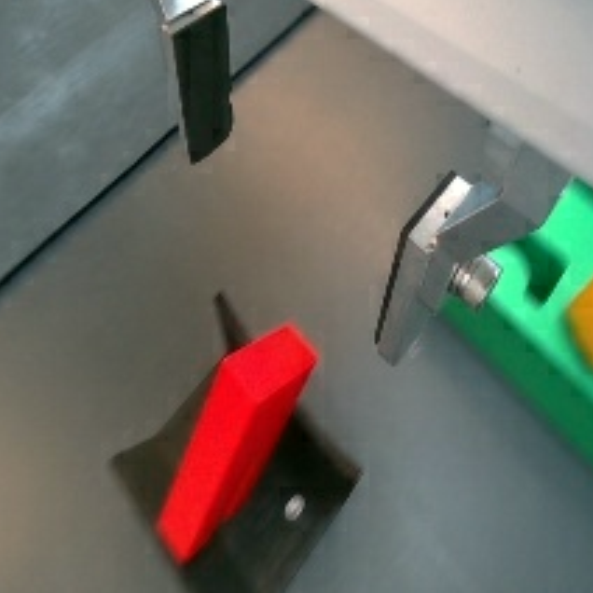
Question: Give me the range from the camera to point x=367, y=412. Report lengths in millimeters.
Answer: 329 millimeters

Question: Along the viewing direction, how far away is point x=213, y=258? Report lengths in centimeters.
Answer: 37.1 centimeters

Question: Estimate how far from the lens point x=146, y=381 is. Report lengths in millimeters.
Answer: 331 millimeters

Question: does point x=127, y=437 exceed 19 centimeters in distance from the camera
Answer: yes

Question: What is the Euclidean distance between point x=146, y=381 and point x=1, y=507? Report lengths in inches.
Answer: 4.7 inches

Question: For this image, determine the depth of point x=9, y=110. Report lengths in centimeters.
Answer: 34.4 centimeters

